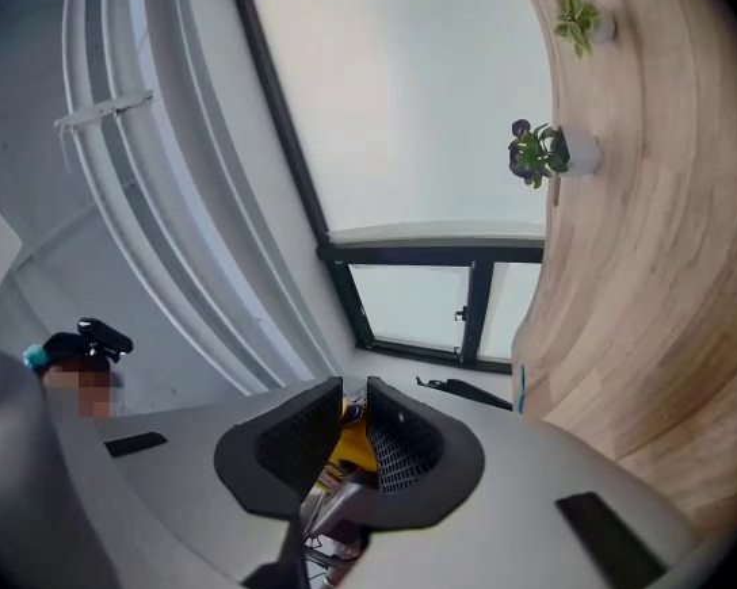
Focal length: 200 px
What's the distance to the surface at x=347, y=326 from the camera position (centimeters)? Approximately 161.6 centimeters
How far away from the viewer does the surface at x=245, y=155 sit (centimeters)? Approximately 68.3 centimeters
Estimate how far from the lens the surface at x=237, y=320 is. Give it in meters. Approximately 0.958 meters
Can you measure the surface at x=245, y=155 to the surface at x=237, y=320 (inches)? Approximately 31.9 inches
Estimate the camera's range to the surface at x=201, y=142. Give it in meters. Approximately 0.653 meters
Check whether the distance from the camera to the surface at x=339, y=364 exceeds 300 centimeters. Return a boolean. False
